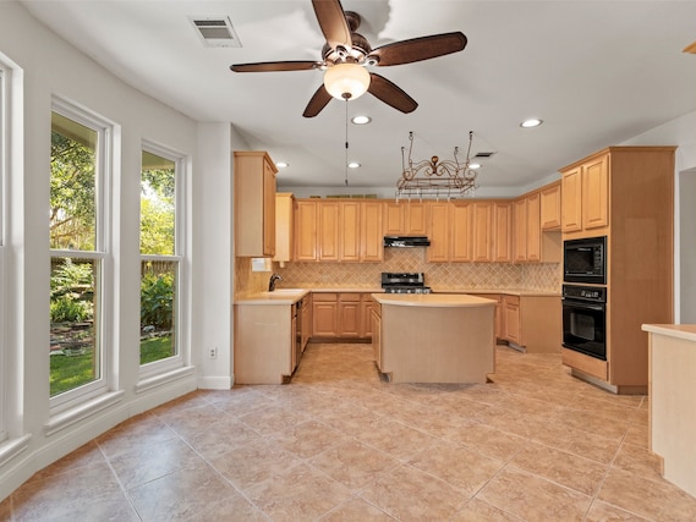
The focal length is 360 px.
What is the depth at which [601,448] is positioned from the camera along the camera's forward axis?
2.48 metres

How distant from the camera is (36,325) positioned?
79.0 inches

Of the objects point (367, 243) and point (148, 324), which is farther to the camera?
point (367, 243)

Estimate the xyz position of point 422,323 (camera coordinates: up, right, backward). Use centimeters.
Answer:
(-63, 75, -370)

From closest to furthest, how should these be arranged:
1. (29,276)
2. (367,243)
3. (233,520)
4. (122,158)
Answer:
(233,520), (29,276), (122,158), (367,243)

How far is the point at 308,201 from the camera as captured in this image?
5909 millimetres

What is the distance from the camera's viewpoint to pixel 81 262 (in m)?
2.44

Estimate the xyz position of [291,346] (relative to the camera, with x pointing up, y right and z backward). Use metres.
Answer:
(-0.88, -0.59, -3.69)

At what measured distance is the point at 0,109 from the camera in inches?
73.4

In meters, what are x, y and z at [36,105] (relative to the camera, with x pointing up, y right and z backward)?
(0.90, -1.81, -2.00)

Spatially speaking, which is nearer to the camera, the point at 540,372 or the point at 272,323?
the point at 272,323

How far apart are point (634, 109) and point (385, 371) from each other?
3.25 meters

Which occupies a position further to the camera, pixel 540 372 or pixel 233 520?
pixel 540 372

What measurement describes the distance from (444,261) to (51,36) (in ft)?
17.6

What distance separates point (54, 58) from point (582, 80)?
3561 mm

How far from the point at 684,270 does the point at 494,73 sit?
8.75 ft

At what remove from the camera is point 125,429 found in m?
2.54

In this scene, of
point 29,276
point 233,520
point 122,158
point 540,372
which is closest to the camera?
point 233,520

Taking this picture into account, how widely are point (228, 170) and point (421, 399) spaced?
2.82 metres

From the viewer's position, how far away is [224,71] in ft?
8.28

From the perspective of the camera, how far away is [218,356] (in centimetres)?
346

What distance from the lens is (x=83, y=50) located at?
2.27 meters

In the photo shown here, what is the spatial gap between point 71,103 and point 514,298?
5.50m
